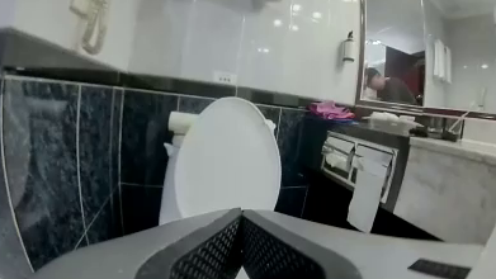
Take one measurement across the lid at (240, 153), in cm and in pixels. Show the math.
Actual size ≈ 33.4 cm
Edges: (178, 159), (278, 151)
Size in pixels = √((278 − 178)² + (159 − 151)²) = 100 px
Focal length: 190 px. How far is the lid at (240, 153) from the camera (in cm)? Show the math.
Depth = focal length × actual size / size in pixels = 190 × 33.4 / 100 = 63.5 cm
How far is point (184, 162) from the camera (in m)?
0.559
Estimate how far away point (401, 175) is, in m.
0.432
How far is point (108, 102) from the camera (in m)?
0.562
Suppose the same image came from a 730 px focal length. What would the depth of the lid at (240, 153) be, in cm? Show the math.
Depth = focal length × actual size / size in pixels = 730 × 33.4 / 100 = 243.8 cm
